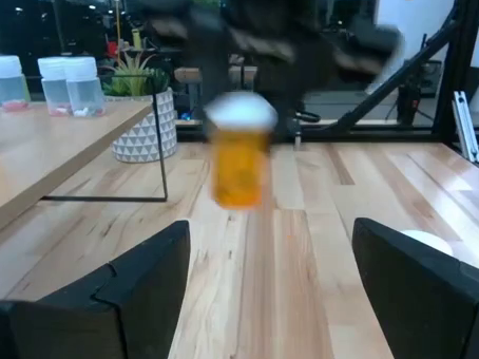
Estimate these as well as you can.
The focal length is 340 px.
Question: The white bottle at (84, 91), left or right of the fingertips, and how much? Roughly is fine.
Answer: Left by 178 mm.

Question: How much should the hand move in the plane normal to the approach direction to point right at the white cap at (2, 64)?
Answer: Left by 274 mm; up by 43 mm.

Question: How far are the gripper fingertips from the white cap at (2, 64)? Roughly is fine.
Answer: About 406 mm.

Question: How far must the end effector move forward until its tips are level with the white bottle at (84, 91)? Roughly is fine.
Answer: About 280 mm.

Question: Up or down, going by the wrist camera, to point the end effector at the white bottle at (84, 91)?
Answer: Up.

